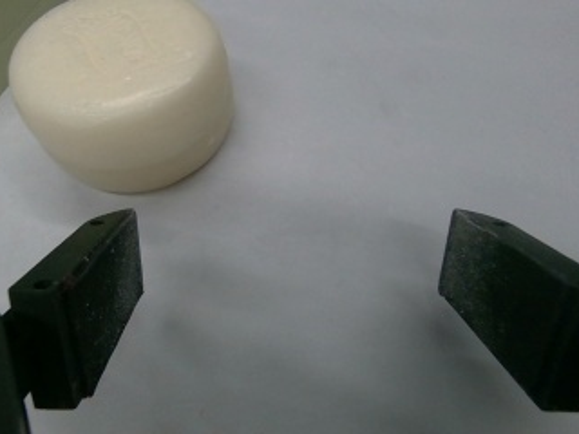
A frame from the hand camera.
- How far off is the spot at (540, 389) from whoever took this picture? Round it. Tell me briefly.
- It's roughly 7 centimetres from the lens.
- what depth is the spot at (100, 270) at
Round it. Tell me briefly.
- It's roughly 7 centimetres from the lens.
- How far into the scene is the spot at (44, 226), counting from the camera? Round it. Tell me briefly.
- 12 centimetres or so.
- Check whether the spot at (142, 355) lies at a greater depth than the spot at (18, 147).
- no
- how far is the spot at (540, 389) from the spot at (64, 22) in real life
Round it. Tell me briefly.
- That's roughly 15 centimetres.
- Tell me how far into the scene the spot at (64, 22) sits, measured from the camera. Round it. Tell me briefly.
- That's 11 centimetres.
